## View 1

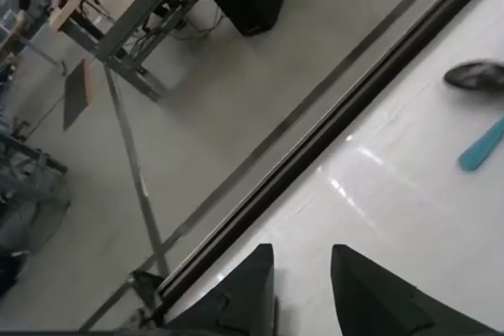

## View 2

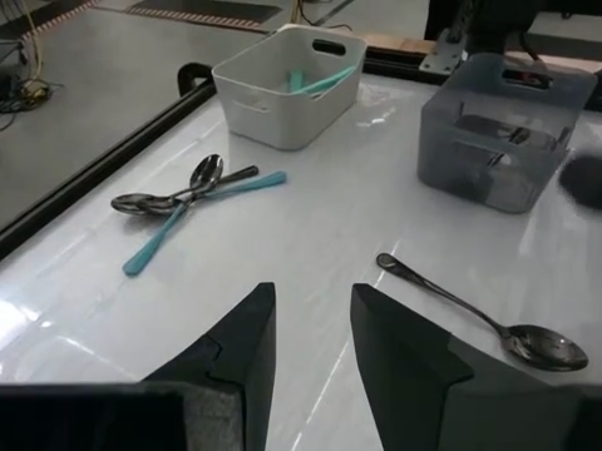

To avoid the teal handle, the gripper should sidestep right.
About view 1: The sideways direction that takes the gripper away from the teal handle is left.
